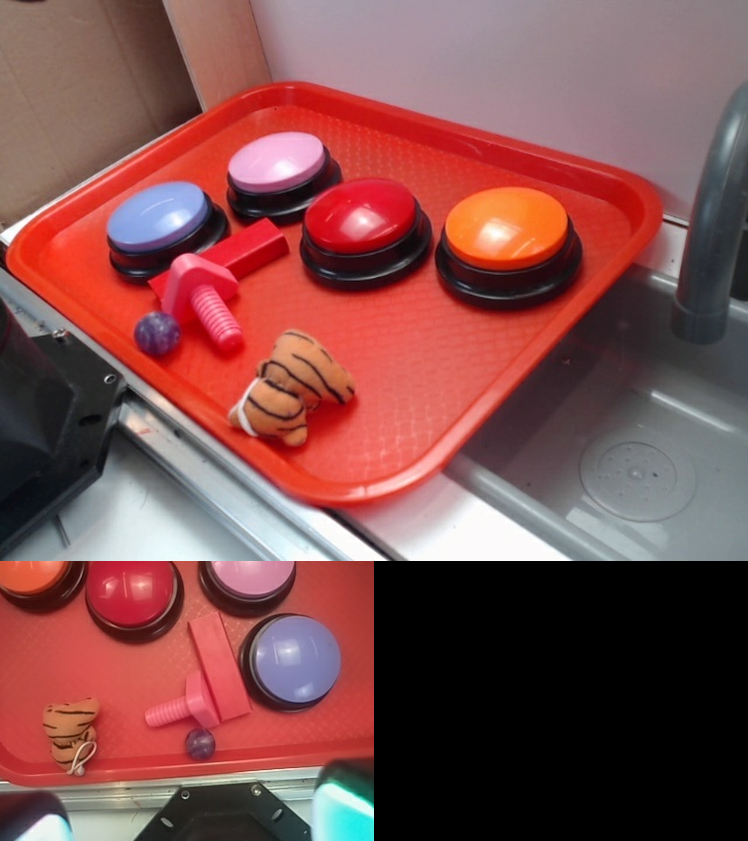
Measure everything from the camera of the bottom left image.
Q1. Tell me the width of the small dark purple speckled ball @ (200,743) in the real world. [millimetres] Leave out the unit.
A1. 24

